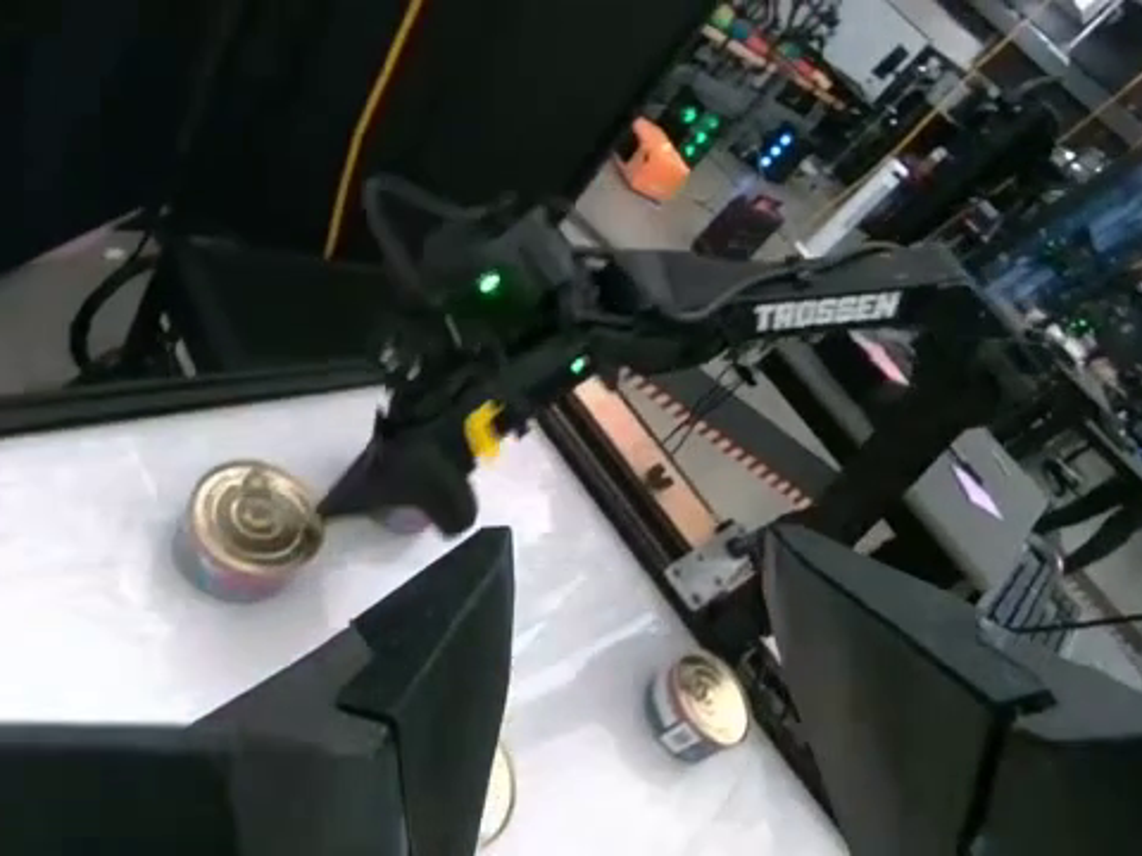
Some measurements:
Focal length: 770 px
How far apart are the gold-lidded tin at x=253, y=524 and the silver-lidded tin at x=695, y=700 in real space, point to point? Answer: around 0.380 meters
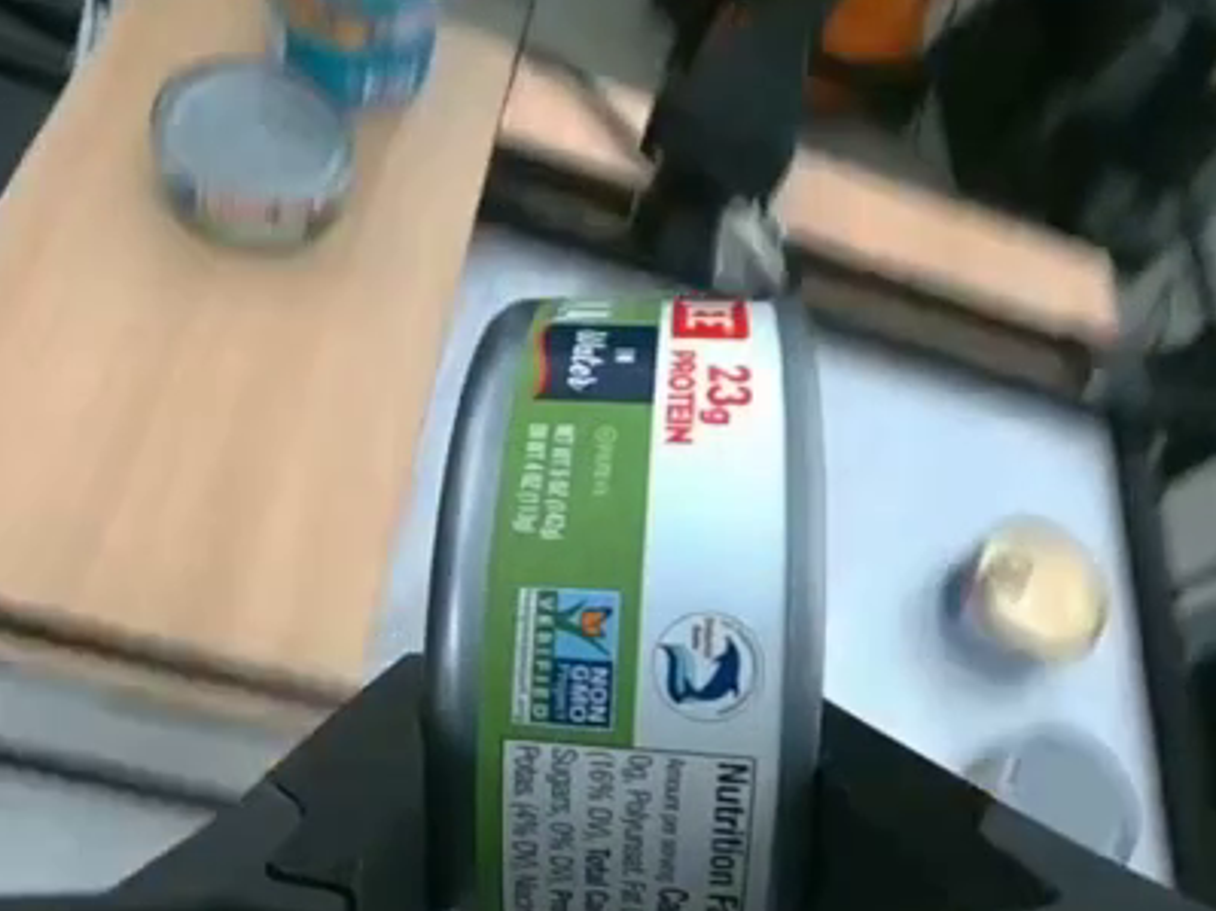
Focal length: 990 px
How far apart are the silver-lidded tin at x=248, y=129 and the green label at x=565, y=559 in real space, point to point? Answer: around 0.377 meters
